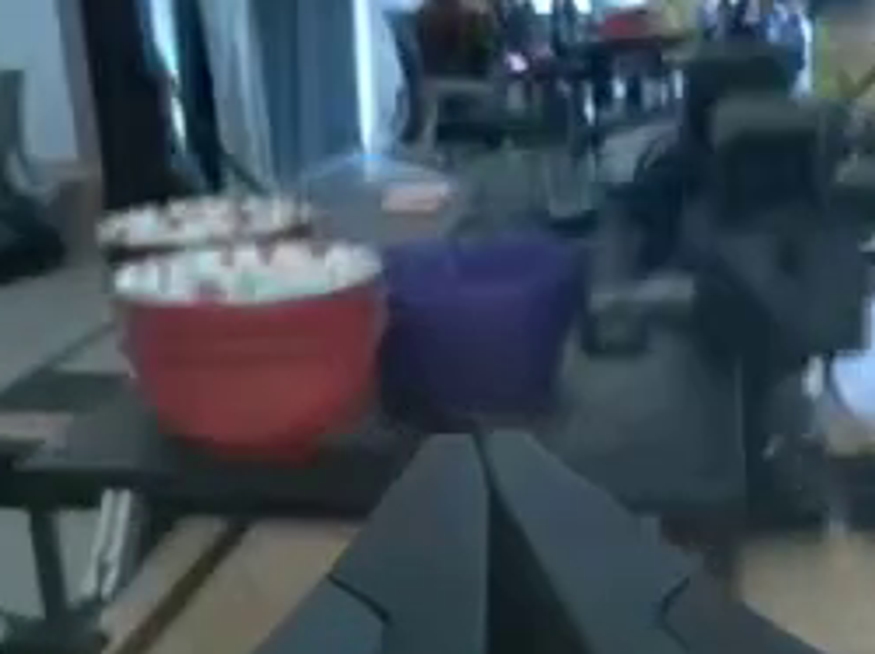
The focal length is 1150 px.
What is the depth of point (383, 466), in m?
0.492
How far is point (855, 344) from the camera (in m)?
0.498
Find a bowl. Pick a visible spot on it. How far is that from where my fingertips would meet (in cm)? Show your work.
Where the fingertips would meet: at (480, 484), depth ≈ 10.9 cm
Bowl: at (246, 316), depth ≈ 46.4 cm
Forward = object depth - fingertip depth = 46.4 - 10.9 = 35.5 cm
Right of the fingertips ≈ -6.0 cm
Down from the fingertips ≈ -0.7 cm
Total distance = sqrt(forward^2 + right^2 + down^2) = sqrt(35.5^2 + (-6.0)^2 + (-0.7)^2) = 36.0 cm
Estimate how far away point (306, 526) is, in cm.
74.3
